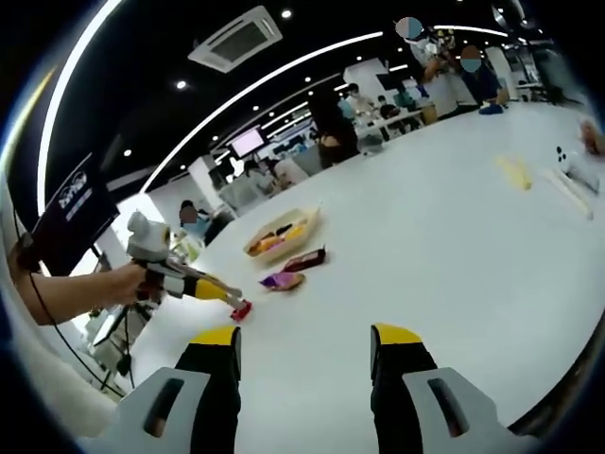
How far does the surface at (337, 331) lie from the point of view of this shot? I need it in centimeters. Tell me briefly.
That's 19.4 cm.
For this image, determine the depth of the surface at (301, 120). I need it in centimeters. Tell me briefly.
Around 474.8 cm.
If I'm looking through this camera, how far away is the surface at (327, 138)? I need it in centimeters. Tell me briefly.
The surface at (327, 138) sits about 105.1 cm away.
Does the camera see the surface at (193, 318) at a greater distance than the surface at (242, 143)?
No.
